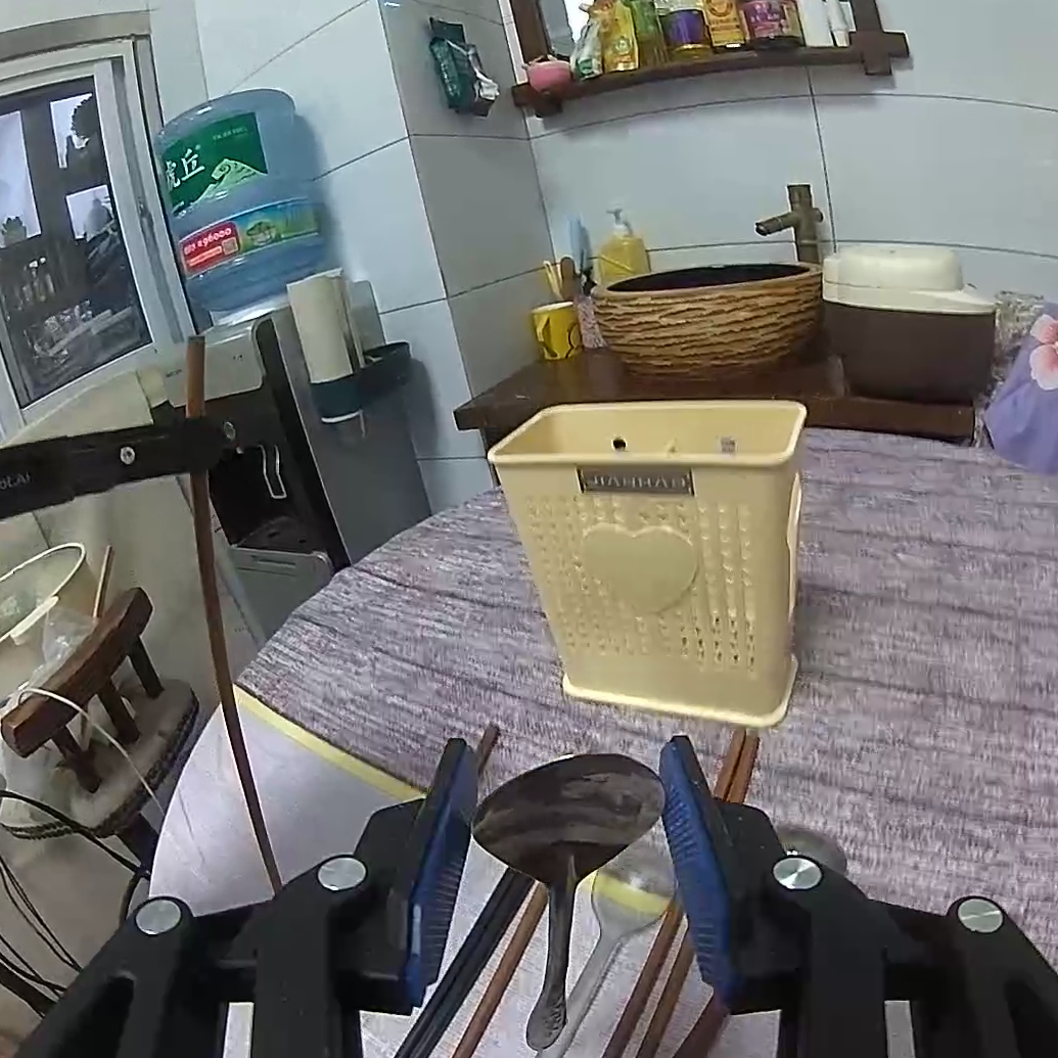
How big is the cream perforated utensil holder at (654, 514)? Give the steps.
True size ≈ 16.6 cm
Edges: (636, 707), (648, 402)
Size in the image = sqrt((648 - 636)^2 + (707 - 402)^2) = 305 px
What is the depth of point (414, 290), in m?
0.957
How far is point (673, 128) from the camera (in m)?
0.949
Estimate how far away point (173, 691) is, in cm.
65.8
